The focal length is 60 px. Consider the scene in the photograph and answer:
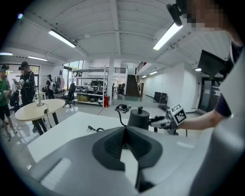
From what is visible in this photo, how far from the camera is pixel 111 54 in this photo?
2.607 m

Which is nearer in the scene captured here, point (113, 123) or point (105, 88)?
point (113, 123)

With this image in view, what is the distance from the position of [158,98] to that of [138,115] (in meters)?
3.897

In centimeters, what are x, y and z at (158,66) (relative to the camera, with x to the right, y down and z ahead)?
(229.7, -217.3, 327.4)

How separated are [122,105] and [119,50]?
251.9 cm

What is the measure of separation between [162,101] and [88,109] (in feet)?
13.725

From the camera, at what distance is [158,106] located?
331.2 cm

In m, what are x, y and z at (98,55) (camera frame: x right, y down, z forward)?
(-1.398, -2.326, 2.587)

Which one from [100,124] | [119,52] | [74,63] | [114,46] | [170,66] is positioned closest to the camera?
[100,124]

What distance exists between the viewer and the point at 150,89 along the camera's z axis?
17.435 ft

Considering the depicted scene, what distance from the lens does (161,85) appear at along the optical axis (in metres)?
3.852

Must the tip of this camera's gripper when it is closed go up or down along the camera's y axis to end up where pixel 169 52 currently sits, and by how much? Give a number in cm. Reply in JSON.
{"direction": "up", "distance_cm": 187.1}

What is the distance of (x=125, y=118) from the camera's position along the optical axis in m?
1.953

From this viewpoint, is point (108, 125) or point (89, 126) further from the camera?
point (108, 125)

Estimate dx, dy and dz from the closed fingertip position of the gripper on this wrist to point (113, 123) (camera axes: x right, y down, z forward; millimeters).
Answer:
(-97, 165, 361)

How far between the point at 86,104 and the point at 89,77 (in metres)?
1.393

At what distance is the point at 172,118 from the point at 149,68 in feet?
15.552

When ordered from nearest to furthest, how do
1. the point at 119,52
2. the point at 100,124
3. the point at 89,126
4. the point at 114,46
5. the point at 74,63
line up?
the point at 89,126, the point at 100,124, the point at 114,46, the point at 119,52, the point at 74,63

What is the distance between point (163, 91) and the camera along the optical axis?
368.4cm

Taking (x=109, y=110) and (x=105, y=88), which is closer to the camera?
(x=109, y=110)

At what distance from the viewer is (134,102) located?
10.651 ft

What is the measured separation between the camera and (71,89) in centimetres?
206.7

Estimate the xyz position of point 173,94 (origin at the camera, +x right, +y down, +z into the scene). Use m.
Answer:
(2.943, -0.227, 2.797)

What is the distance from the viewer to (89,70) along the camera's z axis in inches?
102.86

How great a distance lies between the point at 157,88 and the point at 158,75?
3.587 feet

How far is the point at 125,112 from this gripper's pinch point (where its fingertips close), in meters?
2.296

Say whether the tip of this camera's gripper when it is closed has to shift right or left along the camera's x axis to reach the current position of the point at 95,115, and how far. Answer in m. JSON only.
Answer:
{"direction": "left", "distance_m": 0.300}
